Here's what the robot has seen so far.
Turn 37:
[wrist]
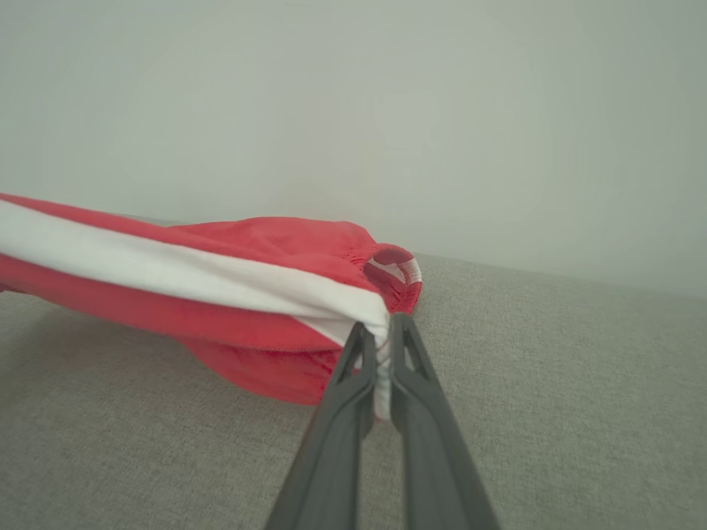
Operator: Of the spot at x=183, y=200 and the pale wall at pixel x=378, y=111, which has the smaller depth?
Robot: the pale wall at pixel x=378, y=111
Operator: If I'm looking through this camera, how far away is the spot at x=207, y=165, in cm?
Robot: ~59.6 cm
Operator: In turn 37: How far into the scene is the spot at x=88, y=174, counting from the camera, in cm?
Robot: ~69.8 cm
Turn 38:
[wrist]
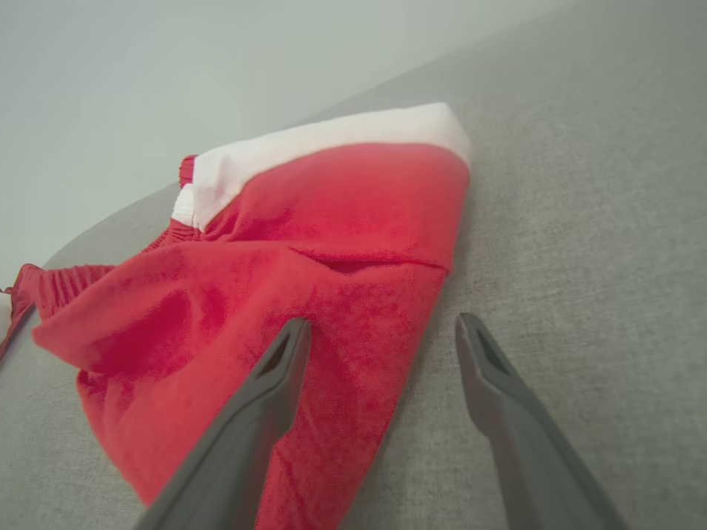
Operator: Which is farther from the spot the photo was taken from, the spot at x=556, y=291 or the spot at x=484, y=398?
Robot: the spot at x=556, y=291
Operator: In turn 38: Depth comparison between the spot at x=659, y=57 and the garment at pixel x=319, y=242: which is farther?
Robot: the spot at x=659, y=57
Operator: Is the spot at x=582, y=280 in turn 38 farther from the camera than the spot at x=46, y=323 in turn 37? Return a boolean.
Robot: false
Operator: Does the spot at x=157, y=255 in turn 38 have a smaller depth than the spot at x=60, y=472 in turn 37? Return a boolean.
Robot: true
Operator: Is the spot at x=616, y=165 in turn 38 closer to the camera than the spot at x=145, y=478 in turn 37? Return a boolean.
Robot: true
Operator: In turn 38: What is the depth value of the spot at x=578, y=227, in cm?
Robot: ~12.0 cm
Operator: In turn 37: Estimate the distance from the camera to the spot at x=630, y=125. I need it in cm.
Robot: ~37.5 cm
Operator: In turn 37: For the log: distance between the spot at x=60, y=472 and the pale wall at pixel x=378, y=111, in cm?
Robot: ~45.0 cm
